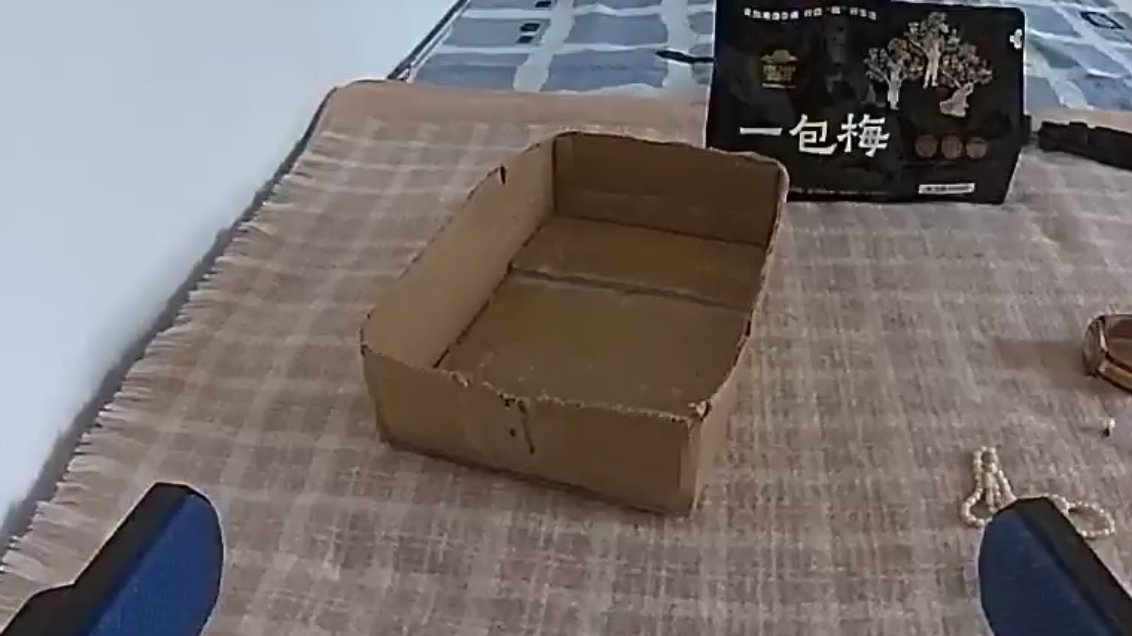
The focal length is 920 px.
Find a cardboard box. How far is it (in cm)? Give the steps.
Pixel: (566, 335)
Edge pixels: (416, 259), (746, 343)
Size in pixels = √((746 − 416)² + (343 − 259)²) = 341 px
True size ≈ 18.7 cm
Depth = focal length × true size ÷ size in pixels = 920 × 18.7 ÷ 341 = 50.5 cm
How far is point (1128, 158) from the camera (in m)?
0.698
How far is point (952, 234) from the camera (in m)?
0.610
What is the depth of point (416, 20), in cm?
106.6
